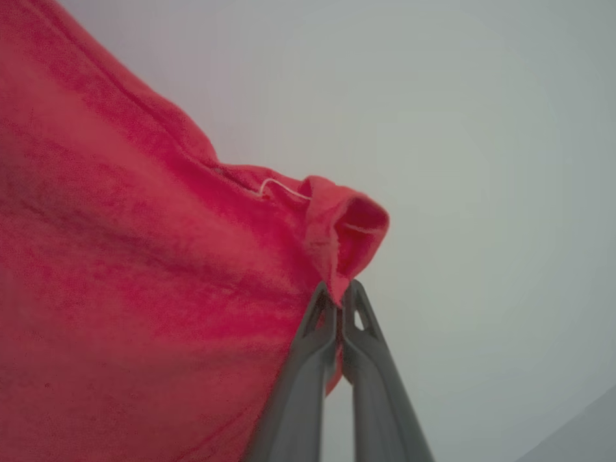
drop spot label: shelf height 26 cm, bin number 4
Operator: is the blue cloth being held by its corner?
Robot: the cloth is actually red, not blue.
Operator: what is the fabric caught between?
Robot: the gripper's fingers
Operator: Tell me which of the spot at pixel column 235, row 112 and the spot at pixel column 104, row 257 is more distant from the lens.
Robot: the spot at pixel column 235, row 112
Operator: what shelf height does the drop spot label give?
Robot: 26 cm
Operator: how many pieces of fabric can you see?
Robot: just one
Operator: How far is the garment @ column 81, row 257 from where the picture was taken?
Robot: 6.6 inches
